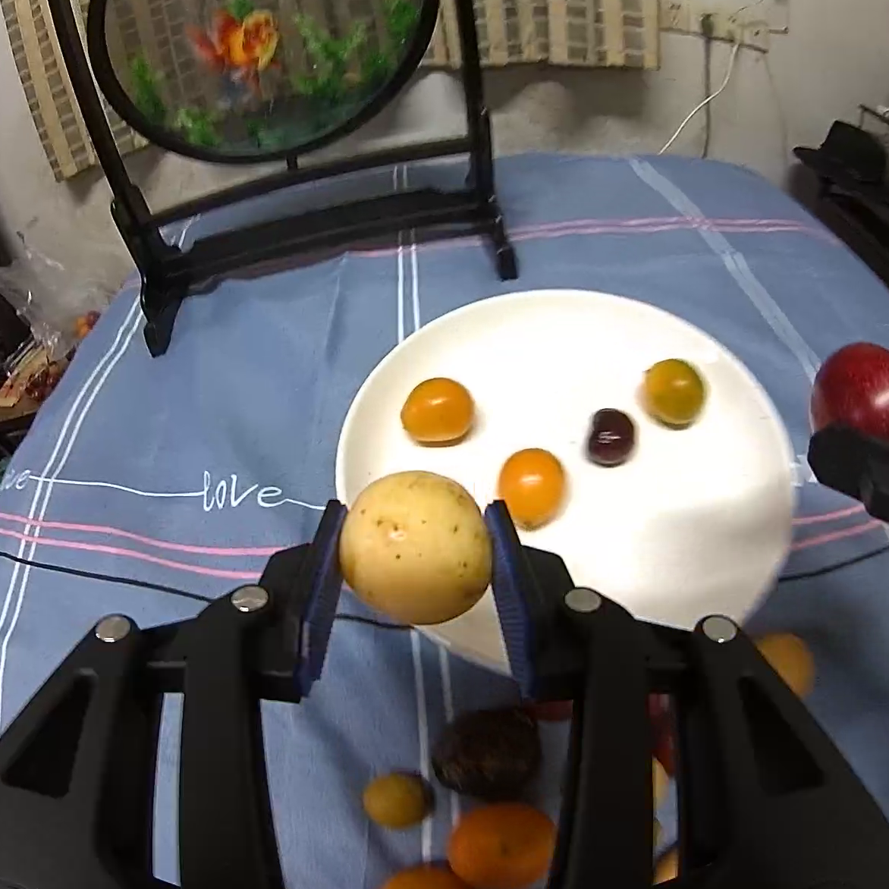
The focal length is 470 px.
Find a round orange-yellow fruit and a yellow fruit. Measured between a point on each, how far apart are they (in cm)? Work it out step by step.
Round orange-yellow fruit: at (437, 413), depth: about 25.4 cm
Yellow fruit: at (412, 542), depth: about 9.4 cm
Offset in the image plane: about 2.4 cm
Depth offset = 25.4 - 9.4 = 16.0 cm
Total distance = sqrt(offset in the image plane^2 + depth offset^2) = sqrt(2.4^2 + 16.0^2) = 16.2 cm
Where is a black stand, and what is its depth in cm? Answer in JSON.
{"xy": [171, 272], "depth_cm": 42.4}
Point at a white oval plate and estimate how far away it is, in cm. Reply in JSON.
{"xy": [681, 532], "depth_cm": 20.9}
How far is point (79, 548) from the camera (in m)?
0.247
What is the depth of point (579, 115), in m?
0.883
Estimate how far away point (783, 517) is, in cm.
17.3
